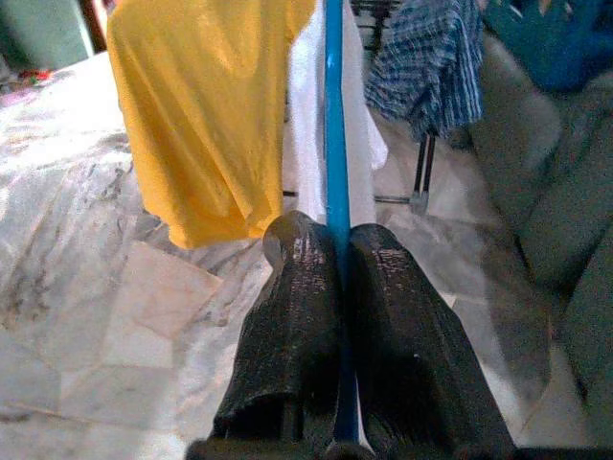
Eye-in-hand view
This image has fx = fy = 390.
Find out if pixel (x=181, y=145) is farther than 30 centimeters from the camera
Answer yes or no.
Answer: yes
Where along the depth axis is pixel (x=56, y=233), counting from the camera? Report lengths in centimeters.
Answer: approximately 114.8 centimeters
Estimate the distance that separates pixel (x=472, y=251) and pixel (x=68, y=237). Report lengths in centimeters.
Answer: approximately 114.4 centimeters
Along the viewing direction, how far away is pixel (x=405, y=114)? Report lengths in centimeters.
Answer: approximately 62.3 centimeters
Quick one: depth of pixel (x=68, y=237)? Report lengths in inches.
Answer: approximately 44.7 inches
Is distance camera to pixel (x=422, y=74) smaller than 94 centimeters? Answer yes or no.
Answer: yes
